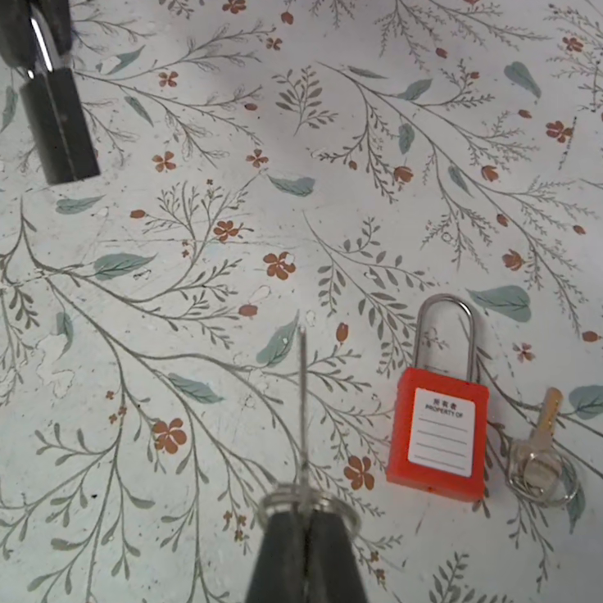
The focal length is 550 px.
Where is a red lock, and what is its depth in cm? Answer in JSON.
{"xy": [441, 406], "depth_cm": 24.6}
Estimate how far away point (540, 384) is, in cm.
27.4
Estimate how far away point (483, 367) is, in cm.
27.6
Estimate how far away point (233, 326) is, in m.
0.279
